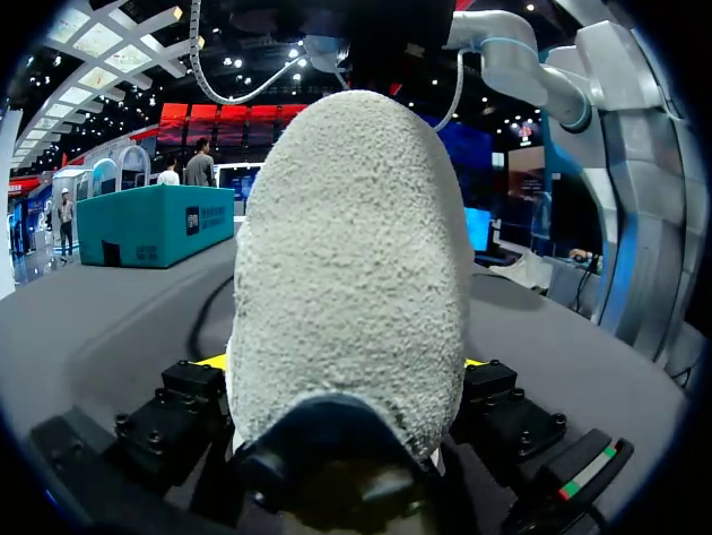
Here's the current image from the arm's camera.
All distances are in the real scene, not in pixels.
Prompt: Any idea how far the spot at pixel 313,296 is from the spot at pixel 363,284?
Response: 1.0 cm

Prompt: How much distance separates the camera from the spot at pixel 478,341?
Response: 18.5 cm

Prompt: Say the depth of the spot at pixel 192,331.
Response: 16.4 cm

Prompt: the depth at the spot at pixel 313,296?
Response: 4.8 cm

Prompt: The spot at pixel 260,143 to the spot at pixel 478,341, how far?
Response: 577.0 cm

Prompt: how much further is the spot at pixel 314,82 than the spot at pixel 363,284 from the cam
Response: 430.8 cm

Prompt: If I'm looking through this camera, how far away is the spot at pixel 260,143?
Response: 462.4 cm

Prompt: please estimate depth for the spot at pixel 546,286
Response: 137.4 cm

